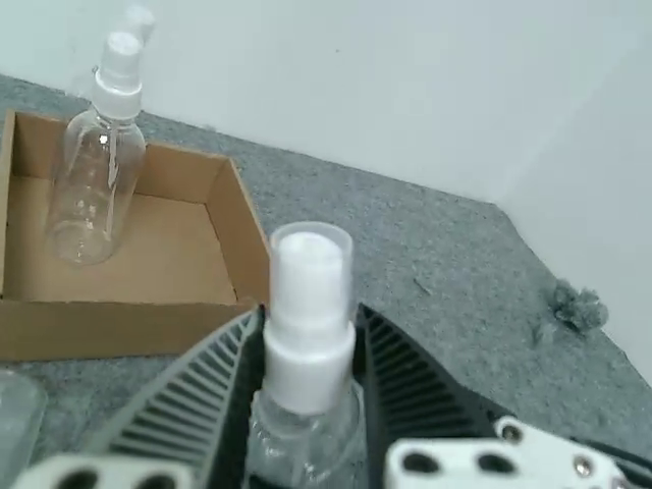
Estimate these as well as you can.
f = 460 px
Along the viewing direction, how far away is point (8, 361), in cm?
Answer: approx. 22.6 cm
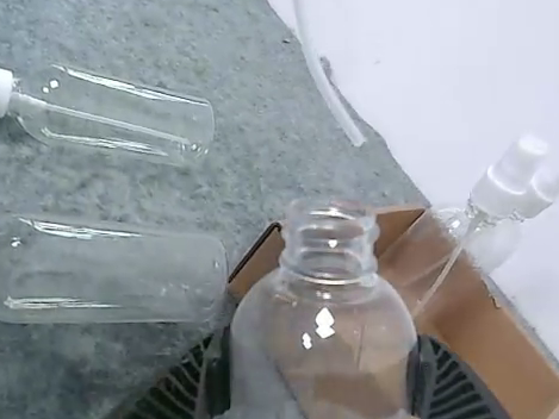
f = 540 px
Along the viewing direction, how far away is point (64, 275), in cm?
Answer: approx. 24.5 cm
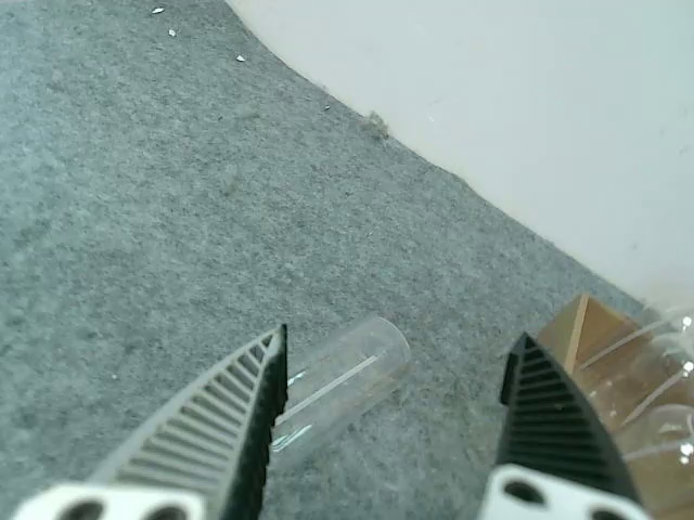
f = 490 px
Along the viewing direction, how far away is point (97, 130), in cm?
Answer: approx. 35.5 cm
